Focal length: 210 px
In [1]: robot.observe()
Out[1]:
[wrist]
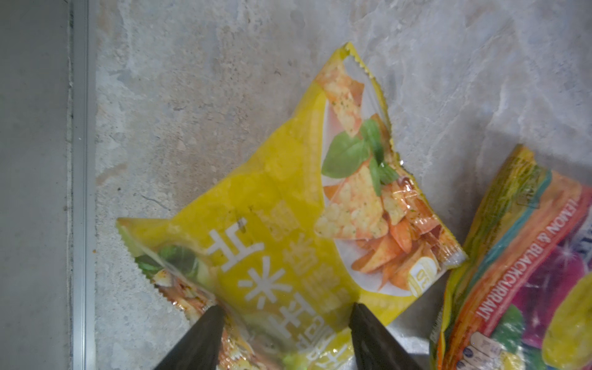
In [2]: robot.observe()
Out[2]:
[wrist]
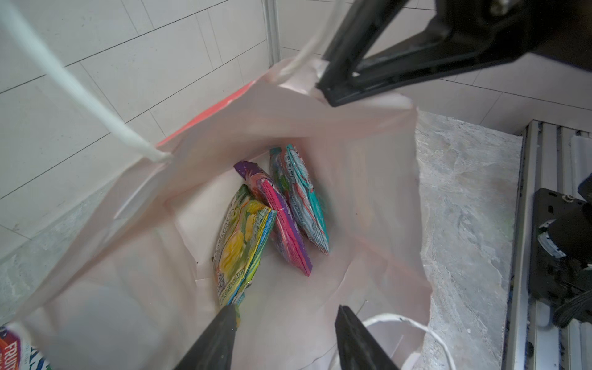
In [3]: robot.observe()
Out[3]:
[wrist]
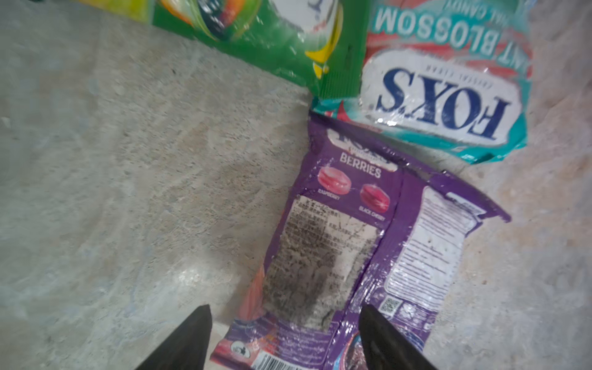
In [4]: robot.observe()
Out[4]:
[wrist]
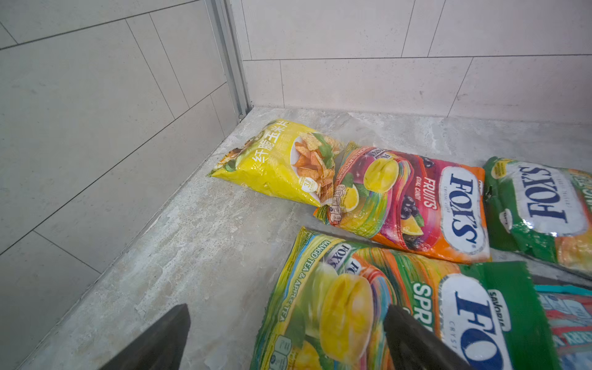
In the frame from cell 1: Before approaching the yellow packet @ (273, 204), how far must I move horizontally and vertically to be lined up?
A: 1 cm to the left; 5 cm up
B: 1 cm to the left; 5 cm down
A: 1 cm to the left; 5 cm up
